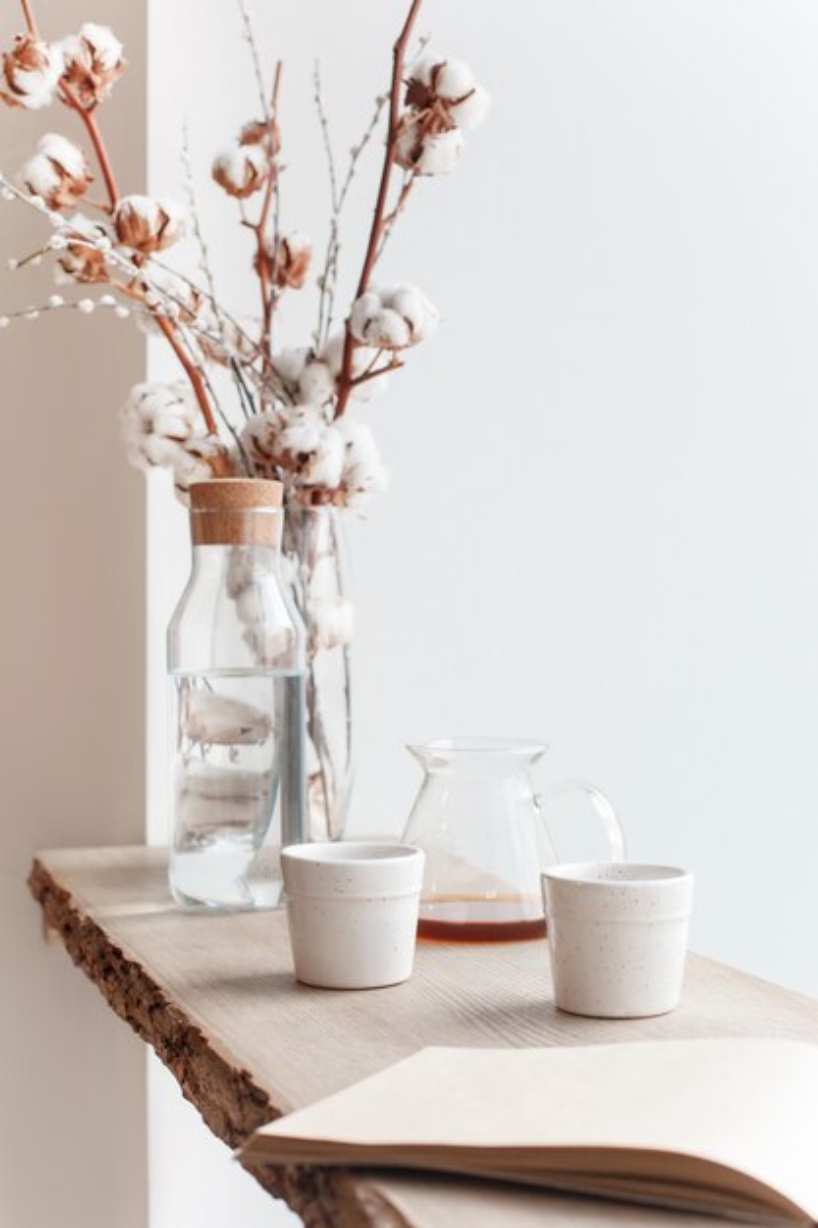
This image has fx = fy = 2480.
farther of the glass pitcher and the glass vase: The glass vase
the cork stopper at (236,512) → the brown twig at (263,224) length: 0.3 m
the clear glass bottle maximum length: 0.3 m
closer to viewer the white ceramic cup at (616,936) vs the clear glass bottle: The white ceramic cup
